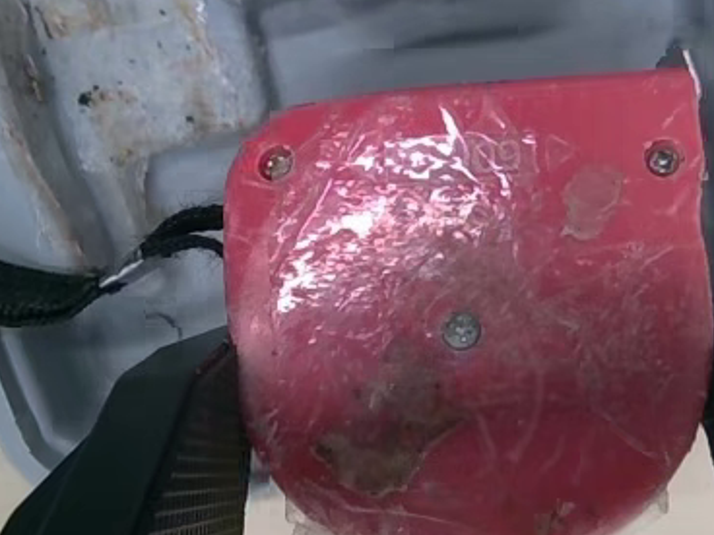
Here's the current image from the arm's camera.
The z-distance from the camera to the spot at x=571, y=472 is 0.08 m.
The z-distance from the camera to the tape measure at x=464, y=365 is 0.09 m.
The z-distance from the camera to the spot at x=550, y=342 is 0.09 m.
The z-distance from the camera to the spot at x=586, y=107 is 0.09 m.
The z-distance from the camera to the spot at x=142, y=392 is 0.08 m.
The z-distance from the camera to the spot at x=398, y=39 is 0.11 m.
